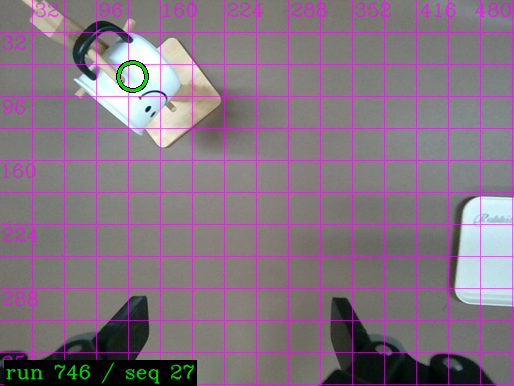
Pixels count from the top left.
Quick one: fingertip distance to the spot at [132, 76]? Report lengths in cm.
The spot at [132, 76] sits 29.8 cm from the gripper's fingertips.
